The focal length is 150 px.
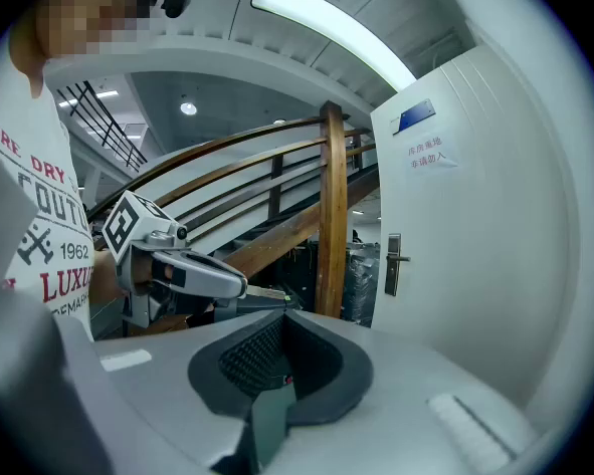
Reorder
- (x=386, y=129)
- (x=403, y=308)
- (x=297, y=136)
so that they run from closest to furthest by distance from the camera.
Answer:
(x=403, y=308) < (x=386, y=129) < (x=297, y=136)

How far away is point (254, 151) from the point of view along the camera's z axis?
237.8 centimetres

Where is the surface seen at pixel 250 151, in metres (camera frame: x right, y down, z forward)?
(-0.791, -1.502, 2.355)

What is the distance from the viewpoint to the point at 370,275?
1.469m

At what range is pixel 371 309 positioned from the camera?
148.8 cm

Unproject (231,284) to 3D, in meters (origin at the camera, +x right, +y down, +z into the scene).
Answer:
(-0.068, 0.049, 0.146)

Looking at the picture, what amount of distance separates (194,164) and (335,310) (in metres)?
2.823

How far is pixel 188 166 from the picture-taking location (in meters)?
2.011

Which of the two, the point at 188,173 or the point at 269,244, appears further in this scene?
the point at 188,173

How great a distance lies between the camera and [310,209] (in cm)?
118.9

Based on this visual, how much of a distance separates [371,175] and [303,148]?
95.8cm

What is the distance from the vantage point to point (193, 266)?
0.135 meters

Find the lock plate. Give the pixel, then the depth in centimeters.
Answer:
[397, 263], 74.7 centimeters

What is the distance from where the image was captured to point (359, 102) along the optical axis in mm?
1217

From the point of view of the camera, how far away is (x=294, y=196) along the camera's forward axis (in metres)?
2.647

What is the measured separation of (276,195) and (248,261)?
1.721 metres

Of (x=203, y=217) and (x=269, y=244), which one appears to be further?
(x=269, y=244)

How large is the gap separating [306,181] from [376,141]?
75.93 inches
